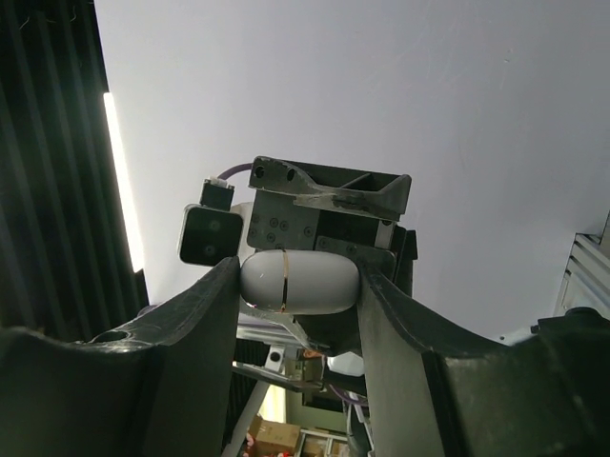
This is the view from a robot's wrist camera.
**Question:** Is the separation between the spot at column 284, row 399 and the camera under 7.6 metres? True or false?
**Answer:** true

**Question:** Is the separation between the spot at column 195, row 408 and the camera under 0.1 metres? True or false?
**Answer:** true

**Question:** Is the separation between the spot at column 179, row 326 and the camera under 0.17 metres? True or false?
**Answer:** true

